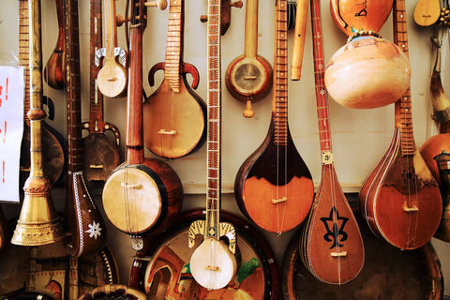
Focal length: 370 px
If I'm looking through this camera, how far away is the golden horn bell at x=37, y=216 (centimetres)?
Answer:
112.0 cm
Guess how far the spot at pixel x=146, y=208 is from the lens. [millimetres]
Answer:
1139 mm
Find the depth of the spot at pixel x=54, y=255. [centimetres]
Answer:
127.4 cm
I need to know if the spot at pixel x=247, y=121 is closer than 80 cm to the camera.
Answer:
no
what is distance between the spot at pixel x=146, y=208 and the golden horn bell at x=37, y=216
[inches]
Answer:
12.8 in
